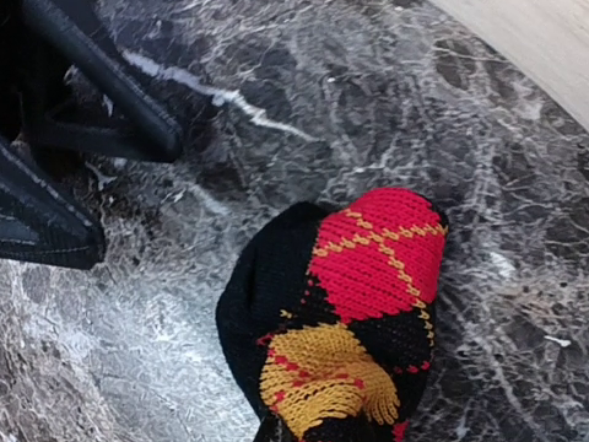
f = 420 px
From the viewpoint of this photo, the surface at (422, 162) is 12.3 cm away.
Of the pair the surface at (52, 32) and the surface at (49, 186), the one farther out is the surface at (52, 32).
In this photo, of the surface at (33, 149) and the surface at (544, 50), the one closer to the camera is the surface at (544, 50).
